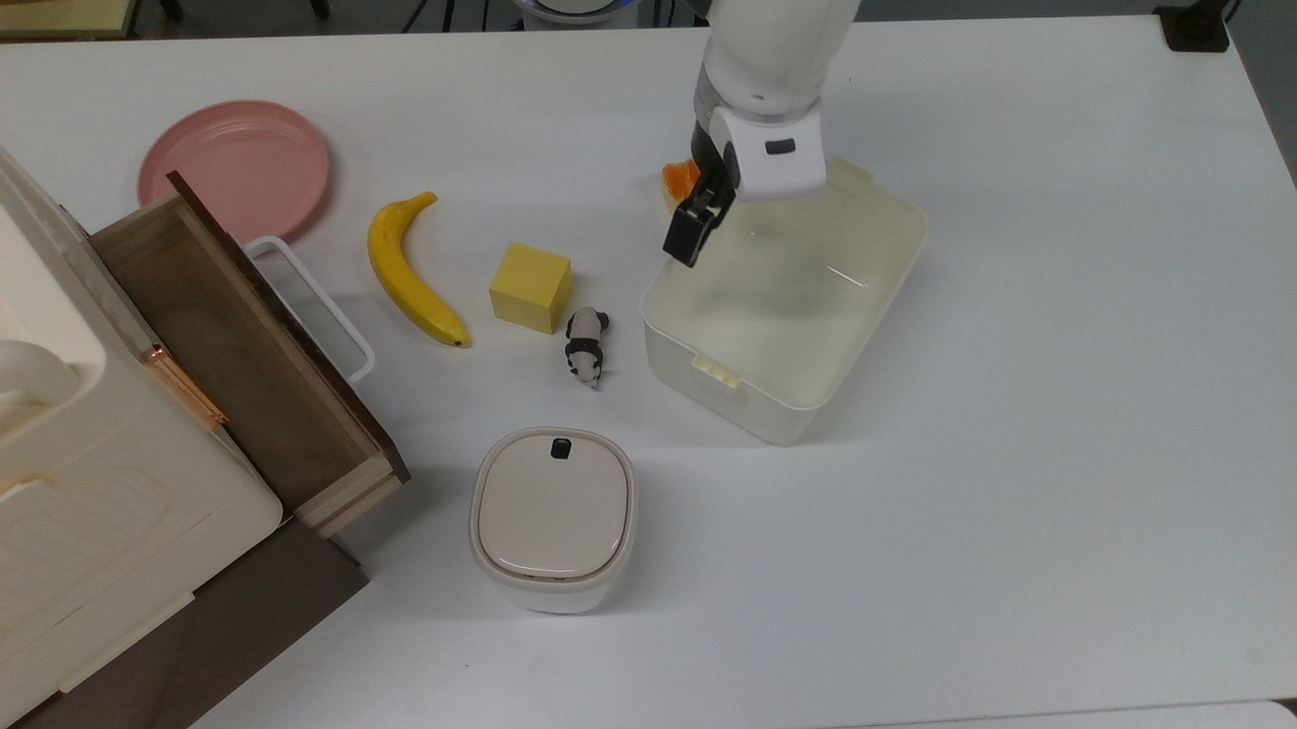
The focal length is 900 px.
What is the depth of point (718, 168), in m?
0.699
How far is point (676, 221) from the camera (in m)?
0.731
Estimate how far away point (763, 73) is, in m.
0.585
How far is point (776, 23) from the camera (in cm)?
54.3
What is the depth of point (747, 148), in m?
0.627
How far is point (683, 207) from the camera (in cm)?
72.0
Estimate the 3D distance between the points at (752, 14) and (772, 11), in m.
0.015
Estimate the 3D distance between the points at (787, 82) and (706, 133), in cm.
10.0
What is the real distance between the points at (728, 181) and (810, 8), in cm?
19.1
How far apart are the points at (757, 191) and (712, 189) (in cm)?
10.2
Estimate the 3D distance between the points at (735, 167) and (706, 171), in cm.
8.3
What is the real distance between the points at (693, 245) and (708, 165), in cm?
6.9
